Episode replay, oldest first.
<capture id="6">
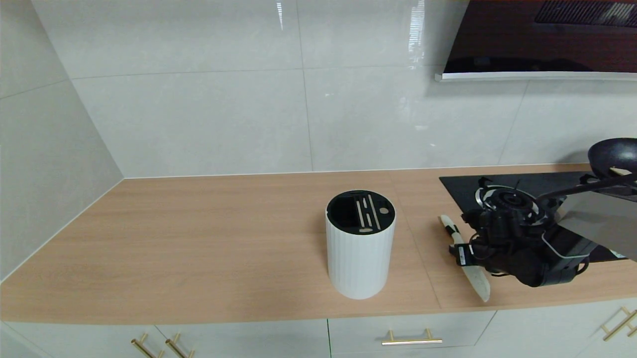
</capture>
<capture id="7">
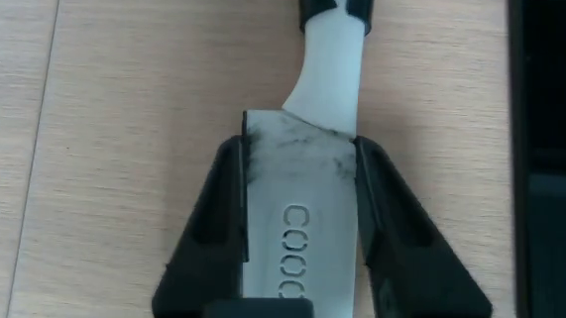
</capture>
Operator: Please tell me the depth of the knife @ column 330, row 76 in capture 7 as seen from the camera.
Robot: 12.3 cm
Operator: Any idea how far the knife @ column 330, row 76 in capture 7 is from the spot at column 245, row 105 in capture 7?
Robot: 3.8 cm
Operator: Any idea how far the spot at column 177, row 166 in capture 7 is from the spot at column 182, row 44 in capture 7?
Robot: 5.6 cm
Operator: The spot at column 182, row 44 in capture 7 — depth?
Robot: 14.2 cm
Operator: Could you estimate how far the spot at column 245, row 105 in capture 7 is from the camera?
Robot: 13.8 cm
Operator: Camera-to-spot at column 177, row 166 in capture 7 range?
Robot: 13.4 cm
